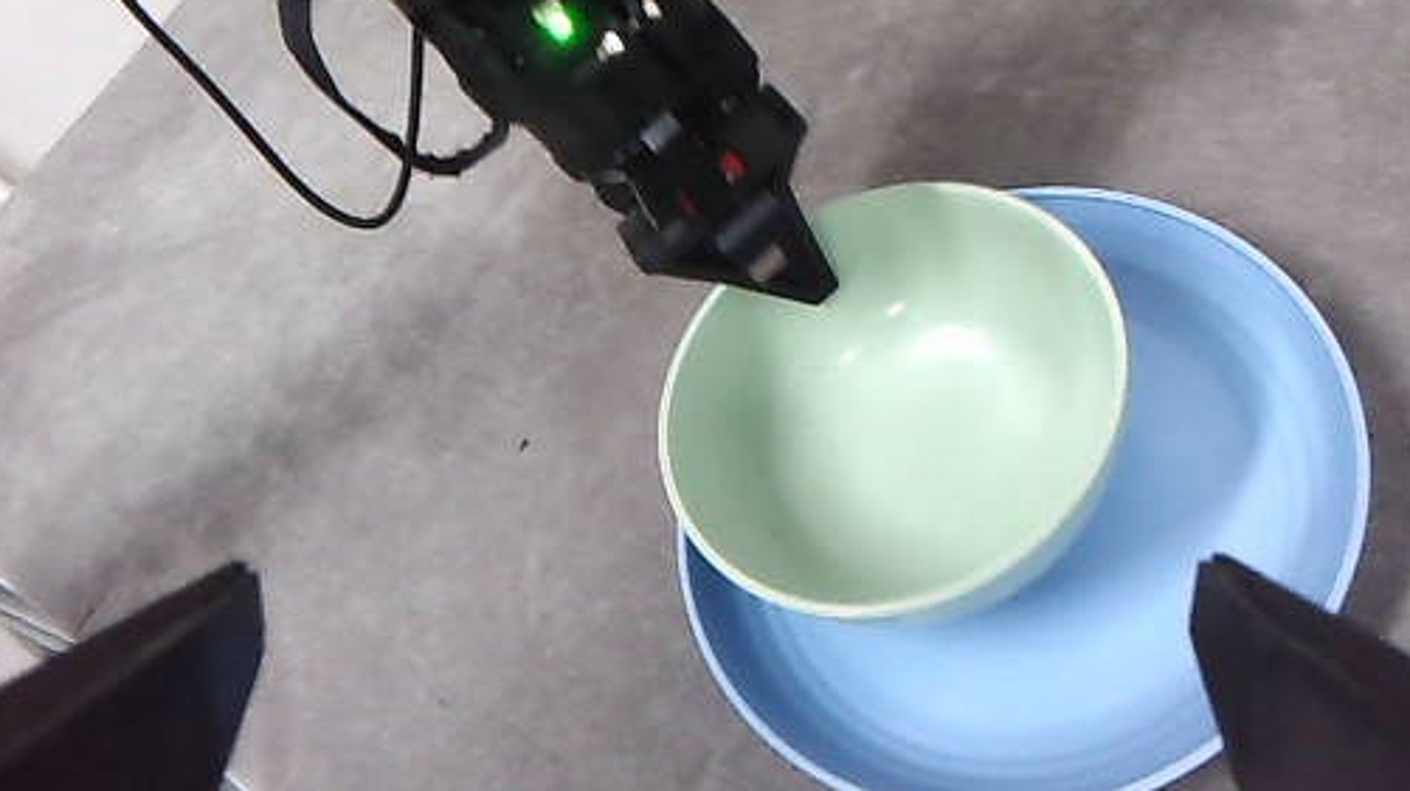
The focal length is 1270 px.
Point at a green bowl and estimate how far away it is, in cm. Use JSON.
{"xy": [887, 451], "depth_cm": 39.4}
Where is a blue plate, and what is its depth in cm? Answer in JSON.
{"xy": [1037, 707], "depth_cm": 34.4}
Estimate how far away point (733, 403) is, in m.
0.391
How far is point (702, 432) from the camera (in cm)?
38.0
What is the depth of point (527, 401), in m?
0.494
